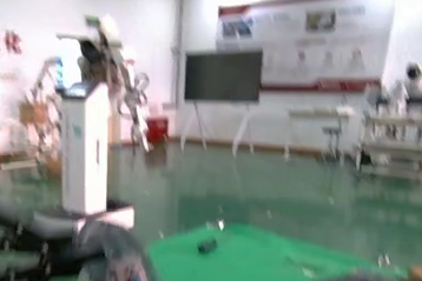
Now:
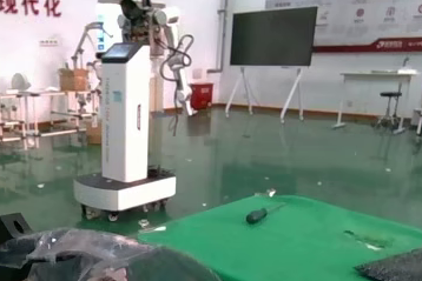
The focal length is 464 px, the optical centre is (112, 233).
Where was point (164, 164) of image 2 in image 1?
[122, 195]
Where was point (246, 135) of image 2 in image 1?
[201, 168]
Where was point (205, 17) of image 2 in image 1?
[160, 55]
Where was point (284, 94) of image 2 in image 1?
[235, 129]
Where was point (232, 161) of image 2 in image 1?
[188, 193]
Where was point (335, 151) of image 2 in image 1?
[283, 182]
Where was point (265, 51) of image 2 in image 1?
[217, 88]
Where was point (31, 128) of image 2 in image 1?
out of view
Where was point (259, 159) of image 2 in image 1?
[213, 190]
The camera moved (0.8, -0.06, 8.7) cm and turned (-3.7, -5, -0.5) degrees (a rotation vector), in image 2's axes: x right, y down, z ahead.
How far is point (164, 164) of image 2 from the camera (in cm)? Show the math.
In image 1: (122, 195)
Lens distortion: small
Without the rotation = (122, 195) rotated by (3.7, 5, 0.5) degrees = (163, 165)
Disparity in x = 163 - 164 = -1 px, too small to triangulate
Estimated depth ≈ 478.7 cm
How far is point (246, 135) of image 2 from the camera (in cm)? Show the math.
In image 1: (201, 168)
Lens distortion: small
Without the rotation = (201, 168) rotated by (3.7, 5, 0.5) degrees = (246, 136)
Disparity in y = 136 - 135 = 1 px, too small to triangulate
Estimated depth ≈ 602.3 cm
